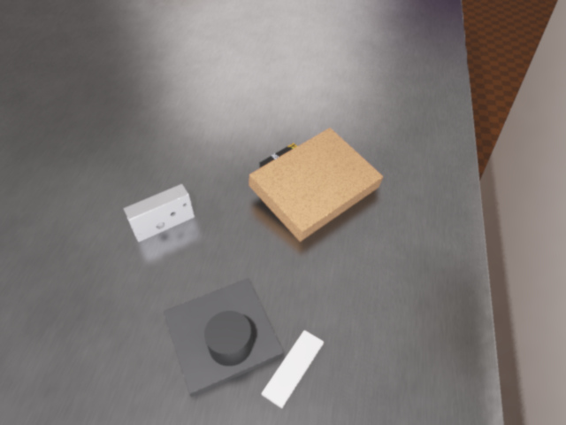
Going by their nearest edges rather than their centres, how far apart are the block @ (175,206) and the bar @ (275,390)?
23 centimetres
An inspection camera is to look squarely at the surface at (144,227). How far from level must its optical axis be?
0 deg
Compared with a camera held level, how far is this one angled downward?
50 deg
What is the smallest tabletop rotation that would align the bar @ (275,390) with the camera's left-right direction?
57 deg
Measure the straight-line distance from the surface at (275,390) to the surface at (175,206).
27 centimetres
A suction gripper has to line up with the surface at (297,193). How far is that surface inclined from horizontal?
10 deg
